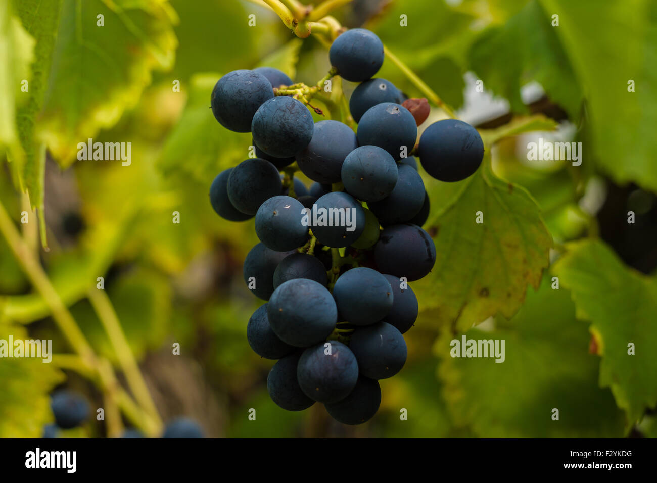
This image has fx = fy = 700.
<question>Planning a pinch grasp on the dark blue grape near (302, 312): how wide is it?</question>
<answer>15 millimetres</answer>
<question>Figure out whether the bunch of grapes near (334, 226) or the grape stem near (418, 82) is nearer the camera.
[A] the bunch of grapes [B] the grape stem</question>
<answer>[A] the bunch of grapes</answer>
<question>Compute the depth of the leaf with brown spot near (484, 251) in camera coordinates.
[A] 721 millimetres [B] 113 millimetres [C] 209 millimetres [D] 388 millimetres</question>
<answer>[C] 209 millimetres</answer>
<question>What distance is the green grape leaf near (531, 376) from the camera at?
[A] 132 millimetres [B] 551 millimetres [C] 1123 millimetres [D] 270 millimetres</question>
<answer>[D] 270 millimetres</answer>
<question>i wonder if the green grape leaf near (531, 376) is wider than 100 millimetres
[A] Yes [B] No</question>
<answer>[B] No</answer>
